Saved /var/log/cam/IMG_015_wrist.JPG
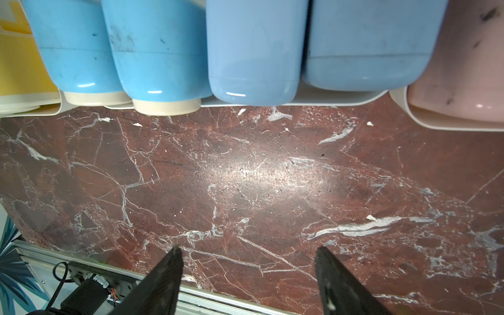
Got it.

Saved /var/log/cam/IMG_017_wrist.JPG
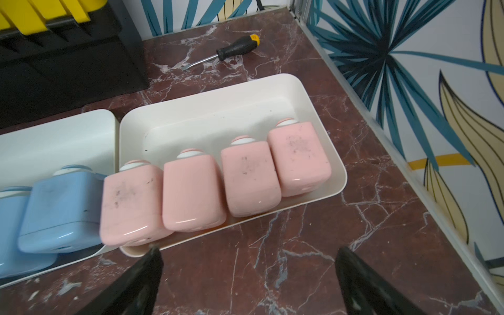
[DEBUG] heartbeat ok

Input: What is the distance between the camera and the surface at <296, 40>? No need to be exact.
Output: 38 cm
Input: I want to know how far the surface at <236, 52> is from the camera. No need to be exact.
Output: 35 cm
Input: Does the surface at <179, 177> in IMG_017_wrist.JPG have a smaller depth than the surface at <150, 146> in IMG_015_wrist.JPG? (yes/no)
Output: yes
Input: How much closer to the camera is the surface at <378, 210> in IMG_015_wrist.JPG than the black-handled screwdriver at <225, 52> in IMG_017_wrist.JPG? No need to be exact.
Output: 15 cm
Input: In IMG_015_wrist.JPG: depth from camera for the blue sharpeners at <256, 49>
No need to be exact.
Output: 9 cm
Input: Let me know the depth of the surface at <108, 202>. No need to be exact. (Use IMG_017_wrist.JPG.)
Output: 17 cm
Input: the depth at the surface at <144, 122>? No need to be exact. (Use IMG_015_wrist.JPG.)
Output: 23 cm
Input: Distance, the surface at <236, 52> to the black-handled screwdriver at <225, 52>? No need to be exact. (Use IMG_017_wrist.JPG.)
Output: 2 cm
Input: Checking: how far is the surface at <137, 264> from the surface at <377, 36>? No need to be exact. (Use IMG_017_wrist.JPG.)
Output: 42 cm
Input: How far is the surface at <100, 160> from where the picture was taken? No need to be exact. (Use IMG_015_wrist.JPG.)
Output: 27 cm
